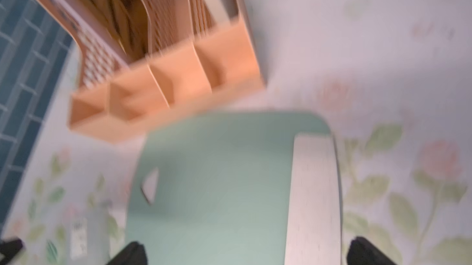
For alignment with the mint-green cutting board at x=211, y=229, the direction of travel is left.
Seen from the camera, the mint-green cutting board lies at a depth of 32.7 centimetres.
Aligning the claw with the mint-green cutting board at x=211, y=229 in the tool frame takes 4.6 centimetres left and 19.5 centimetres down.
